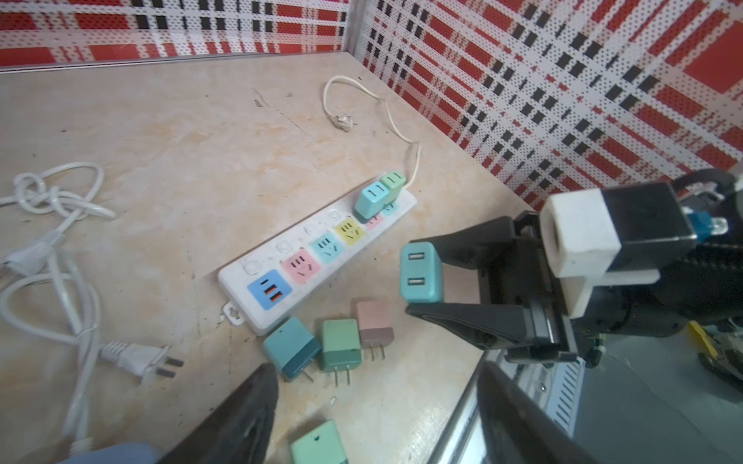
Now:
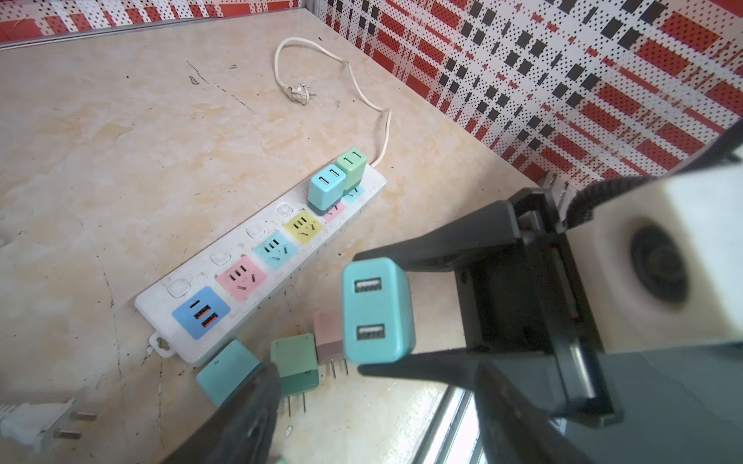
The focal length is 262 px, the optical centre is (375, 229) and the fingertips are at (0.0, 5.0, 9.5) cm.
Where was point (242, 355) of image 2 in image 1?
[300, 329]
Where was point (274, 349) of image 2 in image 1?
[325, 327]
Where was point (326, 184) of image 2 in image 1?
[373, 196]
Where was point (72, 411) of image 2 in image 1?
[167, 355]
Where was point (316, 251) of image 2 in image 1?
[359, 253]
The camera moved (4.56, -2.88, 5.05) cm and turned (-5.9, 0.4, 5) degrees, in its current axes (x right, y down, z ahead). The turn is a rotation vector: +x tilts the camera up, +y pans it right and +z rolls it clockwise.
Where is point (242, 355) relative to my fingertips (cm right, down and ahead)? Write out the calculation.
In image 1: (300, 329)
Lens distortion: small
Without the rotation = (300, 329) rotated by (5.9, -0.4, -5) degrees = (308, 305)
Disparity in x = 308 − 242 = 66 px
Pixels from centre = 308 − 375 = -67 px
Depth = (focal length × move right − pixels from centre × move ahead) / disparity = (262 × 4.56 − (-67) × 5.05) / 66 = (1194.72 − (-338.35)) / 66 = 1533.07 / 66 = 23.2 cm
Right of the camera ≈ -11.8 cm
Down from the camera ≈ 10.5 cm
From the fingertips = (right, down, depth) − fingertips = (-11.8, 10.5, 23.2) − (0.0, 5.0, 9.5) = (-11.8, 5.5, 13.7) cm
Between the fingers? no
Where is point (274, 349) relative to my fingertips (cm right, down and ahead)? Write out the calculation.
In image 1: (325, 327)
Lens distortion: small
Without the rotation = (325, 327) rotated by (5.9, -0.4, -5) degrees = (332, 301)
Disparity in x = 332 − 274 = 58 px
Pixels from centre = 332 − 375 = -43 px
Depth = (focal length × move right − pixels from centre × move ahead) / disparity = (262 × 4.56 − (-43) × 5.05) / 58 = (1194.72 − (-217.15)) / 58 = 1411.87 / 58 = 24.3 cm
Right of the camera ≈ -9.4 cm
Down from the camera ≈ 10.5 cm
From the fingertips = (right, down, depth) − fingertips = (-9.4, 10.5, 24.3) − (0.0, 5.0, 9.5) = (-9.4, 5.5, 14.8) cm
Between the fingers? no
